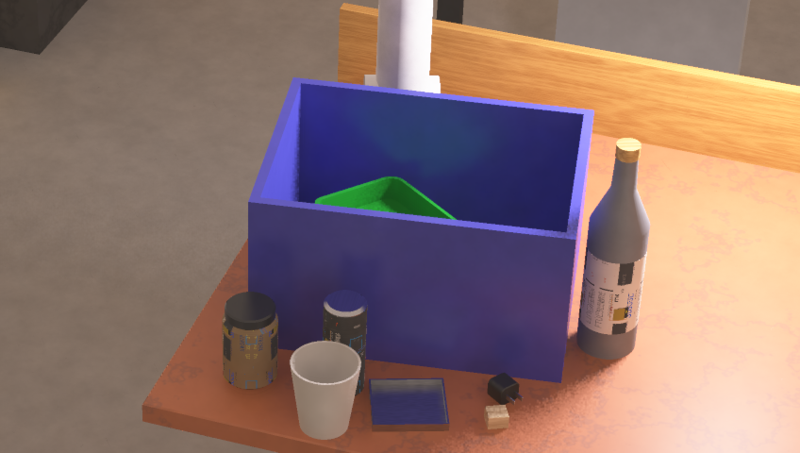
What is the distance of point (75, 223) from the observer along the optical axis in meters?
4.371

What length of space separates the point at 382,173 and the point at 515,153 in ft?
0.607

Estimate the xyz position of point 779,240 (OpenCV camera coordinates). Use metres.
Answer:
(0.524, 0.019, 3.065)

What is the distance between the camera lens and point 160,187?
176.66 inches

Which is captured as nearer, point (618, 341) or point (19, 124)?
point (618, 341)

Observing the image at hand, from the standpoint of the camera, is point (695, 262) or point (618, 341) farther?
point (695, 262)

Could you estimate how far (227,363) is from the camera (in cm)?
273.5

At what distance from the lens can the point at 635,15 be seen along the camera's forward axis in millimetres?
4443

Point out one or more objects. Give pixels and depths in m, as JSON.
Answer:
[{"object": "charger", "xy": [504, 389], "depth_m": 2.730}, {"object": "block", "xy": [496, 416], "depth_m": 2.698}]

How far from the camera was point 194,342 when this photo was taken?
9.268 feet

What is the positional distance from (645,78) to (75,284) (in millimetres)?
1434

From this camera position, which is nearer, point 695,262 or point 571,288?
point 571,288

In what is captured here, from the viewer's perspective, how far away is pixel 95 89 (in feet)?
15.708

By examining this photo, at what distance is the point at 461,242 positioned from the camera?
268.7 cm

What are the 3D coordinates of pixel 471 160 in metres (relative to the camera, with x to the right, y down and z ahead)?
(0.095, -0.087, 2.962)

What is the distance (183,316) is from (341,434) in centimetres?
149.0

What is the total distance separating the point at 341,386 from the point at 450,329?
0.202 metres

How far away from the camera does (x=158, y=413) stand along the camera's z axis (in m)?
2.721
